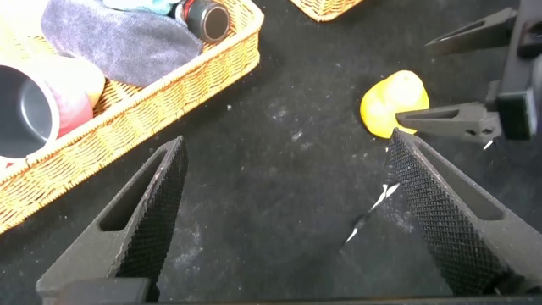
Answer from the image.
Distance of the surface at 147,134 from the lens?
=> 0.307 m or so.
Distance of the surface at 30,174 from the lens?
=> 0.238 m or so.
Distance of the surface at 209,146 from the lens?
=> 0.313 m or so.
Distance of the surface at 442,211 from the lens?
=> 0.087 m or so.
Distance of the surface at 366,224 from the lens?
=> 0.284 m or so.
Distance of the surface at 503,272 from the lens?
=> 0.065 m or so.
